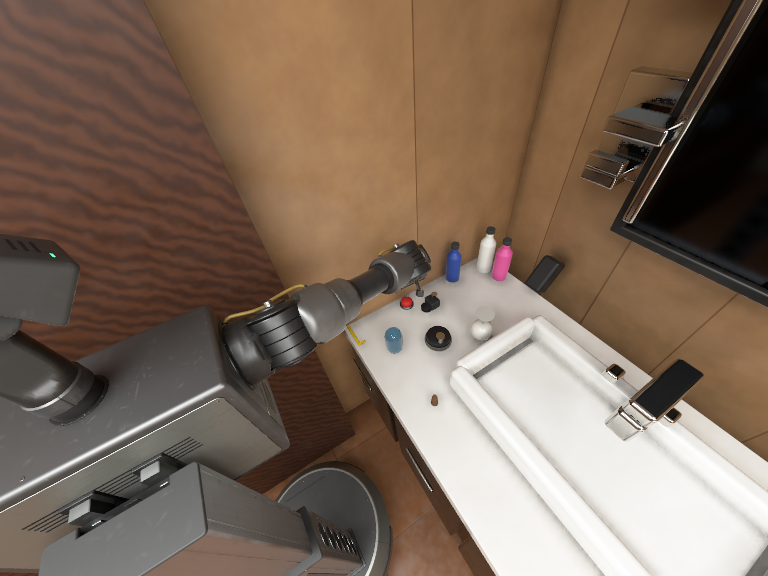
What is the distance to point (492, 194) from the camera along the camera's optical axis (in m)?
1.313

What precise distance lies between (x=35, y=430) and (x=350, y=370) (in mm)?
1249

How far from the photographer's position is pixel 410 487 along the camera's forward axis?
1.551 metres

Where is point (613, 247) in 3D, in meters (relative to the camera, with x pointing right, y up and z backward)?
(0.842, 0.149, -1.121)

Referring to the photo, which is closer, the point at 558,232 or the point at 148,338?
the point at 148,338

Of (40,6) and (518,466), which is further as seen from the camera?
(518,466)

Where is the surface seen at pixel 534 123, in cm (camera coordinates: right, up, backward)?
(58.0, 63.4, -117.7)

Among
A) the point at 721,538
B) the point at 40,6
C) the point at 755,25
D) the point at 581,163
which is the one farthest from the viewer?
the point at 581,163

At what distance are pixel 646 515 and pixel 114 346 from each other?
1.237 meters

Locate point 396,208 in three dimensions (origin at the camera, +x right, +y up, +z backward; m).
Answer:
(0.044, 0.282, -1.083)

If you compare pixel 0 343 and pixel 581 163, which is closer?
pixel 0 343

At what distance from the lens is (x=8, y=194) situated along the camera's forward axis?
476 mm

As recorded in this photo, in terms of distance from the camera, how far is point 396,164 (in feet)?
3.195

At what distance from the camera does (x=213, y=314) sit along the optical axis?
1.660ft

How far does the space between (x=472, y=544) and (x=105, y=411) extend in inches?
41.98

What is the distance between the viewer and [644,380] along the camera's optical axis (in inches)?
41.43

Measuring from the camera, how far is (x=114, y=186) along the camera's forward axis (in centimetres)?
53.7

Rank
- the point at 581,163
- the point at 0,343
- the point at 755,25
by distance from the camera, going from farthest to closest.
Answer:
1. the point at 581,163
2. the point at 755,25
3. the point at 0,343

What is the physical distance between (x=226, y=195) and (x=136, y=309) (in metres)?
0.334

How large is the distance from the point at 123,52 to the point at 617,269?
146.3cm

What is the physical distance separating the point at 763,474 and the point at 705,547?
1.033ft

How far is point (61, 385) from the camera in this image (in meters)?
0.361

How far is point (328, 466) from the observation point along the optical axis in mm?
1433
